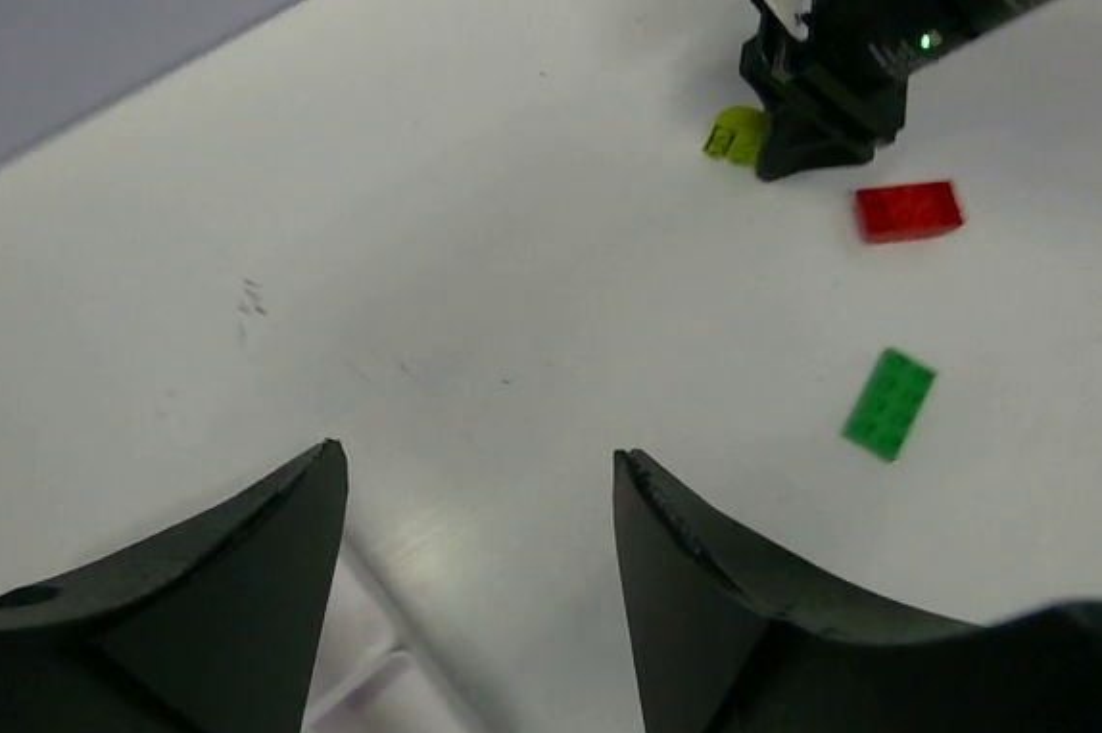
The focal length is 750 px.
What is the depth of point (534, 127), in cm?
49.8
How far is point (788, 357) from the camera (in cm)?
45.6
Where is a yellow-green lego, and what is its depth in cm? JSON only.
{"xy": [742, 127], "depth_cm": 47.7}
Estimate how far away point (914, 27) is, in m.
0.345
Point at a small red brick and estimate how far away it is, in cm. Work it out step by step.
Pixel: (907, 212)
Endpoints: (858, 218), (959, 207)
Apparent size = sqrt((959 - 858)**2 + (218 - 207)**2) = 102 px
Real size ~ 6.6 cm
Depth = focal length * real size / apparent size = 750 * 6.6 / 102 = 48.5 cm
